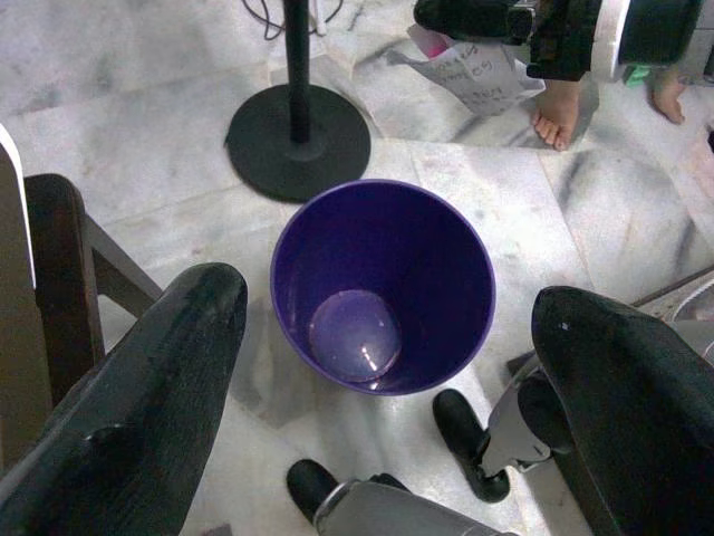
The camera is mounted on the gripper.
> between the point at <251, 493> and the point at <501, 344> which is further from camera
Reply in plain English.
Between the point at <251, 493> and the point at <501, 344>, the one lying at greater depth is the point at <501, 344>.
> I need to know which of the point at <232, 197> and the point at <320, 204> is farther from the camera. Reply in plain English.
Seen from the camera, of the point at <232, 197> and the point at <320, 204> the further one is the point at <232, 197>.
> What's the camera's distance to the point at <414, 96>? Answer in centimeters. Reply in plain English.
Measured from the camera, the point at <414, 96> is 101.0 centimeters away.
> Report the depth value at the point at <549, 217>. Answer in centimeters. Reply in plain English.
By my estimate, the point at <549, 217> is 95.3 centimeters from the camera.
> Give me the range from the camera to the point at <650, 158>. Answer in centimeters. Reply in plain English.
The photo places the point at <650, 158> at a depth of 105.1 centimeters.
